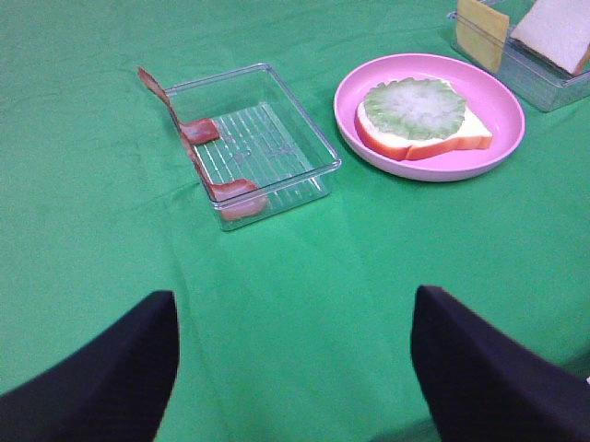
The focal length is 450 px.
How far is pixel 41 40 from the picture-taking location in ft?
2.207

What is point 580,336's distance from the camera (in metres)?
0.379

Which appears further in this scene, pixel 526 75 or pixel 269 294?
pixel 526 75

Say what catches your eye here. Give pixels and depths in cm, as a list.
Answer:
- bacon tray (264, 143): 52.5 cm

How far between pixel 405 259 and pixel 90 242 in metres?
0.297

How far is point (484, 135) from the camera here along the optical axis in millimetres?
500

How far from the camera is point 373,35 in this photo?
2.228 ft

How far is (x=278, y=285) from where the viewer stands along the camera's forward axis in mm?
404

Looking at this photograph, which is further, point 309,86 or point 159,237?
point 309,86

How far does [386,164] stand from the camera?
1.550ft

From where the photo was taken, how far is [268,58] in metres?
0.640

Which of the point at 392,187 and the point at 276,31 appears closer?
the point at 392,187

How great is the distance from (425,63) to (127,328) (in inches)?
22.31

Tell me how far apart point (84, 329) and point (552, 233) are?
1.420ft

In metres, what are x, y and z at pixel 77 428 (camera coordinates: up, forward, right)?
(-0.033, 0.067, -0.031)

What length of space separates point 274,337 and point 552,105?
0.437 m

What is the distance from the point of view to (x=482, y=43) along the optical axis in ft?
1.976

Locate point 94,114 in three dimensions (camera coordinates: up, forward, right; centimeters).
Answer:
(10.5, 56.0, -24.3)
